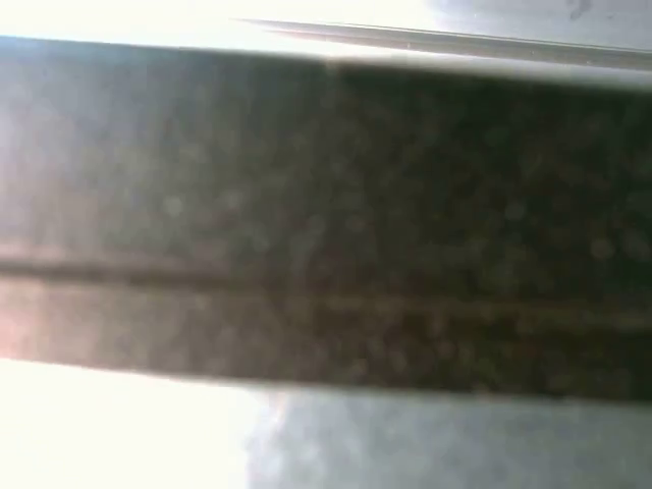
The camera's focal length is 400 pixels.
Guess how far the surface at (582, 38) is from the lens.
185 millimeters
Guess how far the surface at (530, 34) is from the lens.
185 millimeters
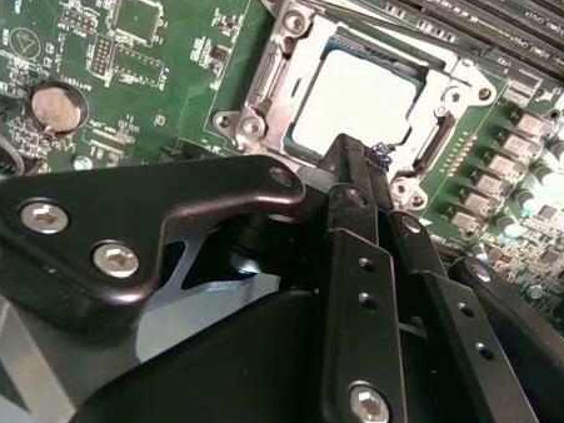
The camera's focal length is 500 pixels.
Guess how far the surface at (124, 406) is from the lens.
62 millimeters
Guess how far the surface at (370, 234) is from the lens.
106 millimeters
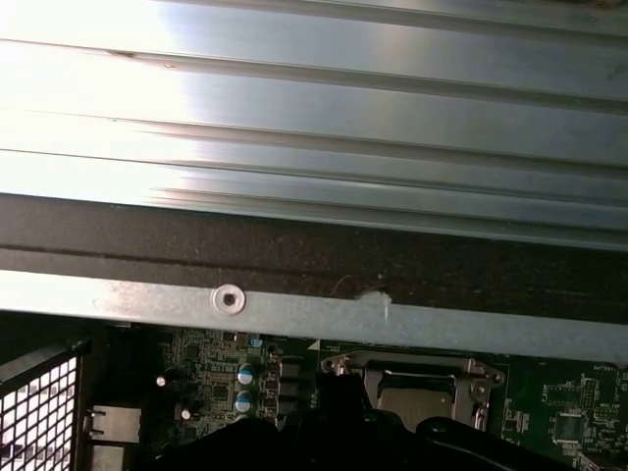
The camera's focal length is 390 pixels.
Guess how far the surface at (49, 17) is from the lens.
224 millimeters
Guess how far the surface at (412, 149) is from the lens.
247 millimeters
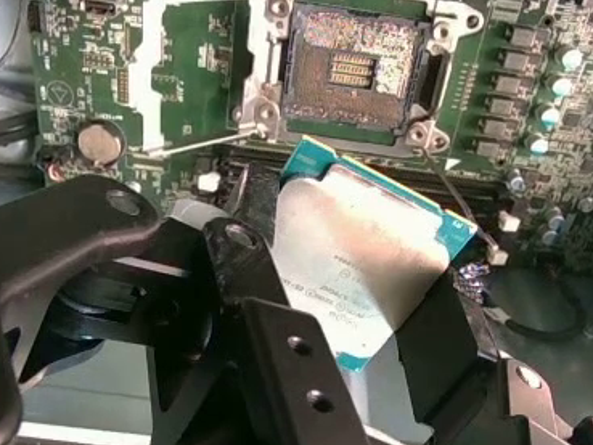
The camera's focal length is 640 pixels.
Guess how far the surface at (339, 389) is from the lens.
82 millimeters
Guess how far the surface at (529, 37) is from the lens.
277 millimeters
